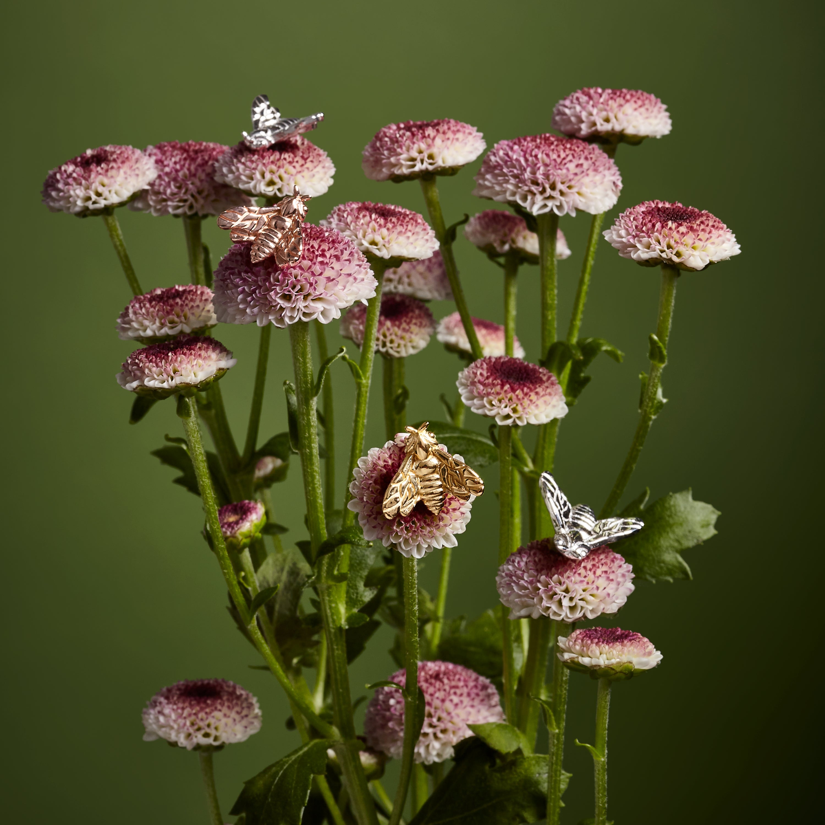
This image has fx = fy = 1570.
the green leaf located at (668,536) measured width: 19 millimetres
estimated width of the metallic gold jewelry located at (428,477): 15 millimetres
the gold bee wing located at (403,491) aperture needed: 5 millimetres
